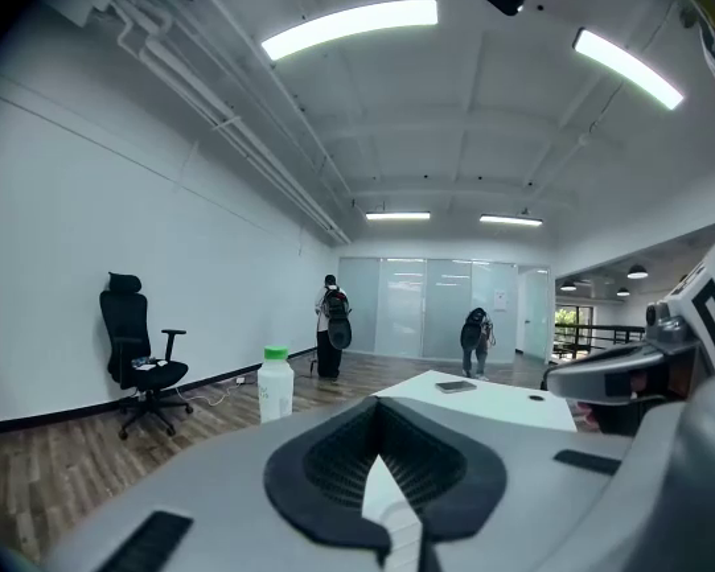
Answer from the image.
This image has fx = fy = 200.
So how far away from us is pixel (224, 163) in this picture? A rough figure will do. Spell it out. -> two hundred seven centimetres
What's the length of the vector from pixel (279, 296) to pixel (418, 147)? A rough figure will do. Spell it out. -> three hundred forty-two centimetres
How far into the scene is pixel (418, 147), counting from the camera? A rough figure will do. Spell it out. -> two hundred ninety-three centimetres
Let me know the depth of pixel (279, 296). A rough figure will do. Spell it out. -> three hundred twenty-eight centimetres
